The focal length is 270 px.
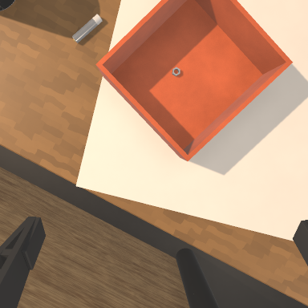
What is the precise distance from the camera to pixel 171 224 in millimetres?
374

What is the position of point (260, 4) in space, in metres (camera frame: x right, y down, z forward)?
(0.140, -0.198, 0.362)

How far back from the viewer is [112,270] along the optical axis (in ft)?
2.742

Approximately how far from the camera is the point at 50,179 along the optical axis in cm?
118.0

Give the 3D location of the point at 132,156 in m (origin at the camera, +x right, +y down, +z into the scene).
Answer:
(-0.030, 0.004, 0.365)

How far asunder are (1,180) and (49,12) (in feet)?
2.903

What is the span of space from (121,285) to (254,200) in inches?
22.50

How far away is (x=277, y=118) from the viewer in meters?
0.372

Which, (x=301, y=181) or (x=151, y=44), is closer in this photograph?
(x=151, y=44)

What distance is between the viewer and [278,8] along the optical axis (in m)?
0.363

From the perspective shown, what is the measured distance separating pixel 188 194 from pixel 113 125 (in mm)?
140

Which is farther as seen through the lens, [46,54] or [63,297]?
[63,297]

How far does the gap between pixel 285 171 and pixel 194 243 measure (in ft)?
0.523

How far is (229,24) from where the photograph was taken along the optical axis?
0.337 m

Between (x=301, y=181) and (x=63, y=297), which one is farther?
(x=63, y=297)

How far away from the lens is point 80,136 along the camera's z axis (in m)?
0.361

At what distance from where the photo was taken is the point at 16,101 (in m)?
0.354
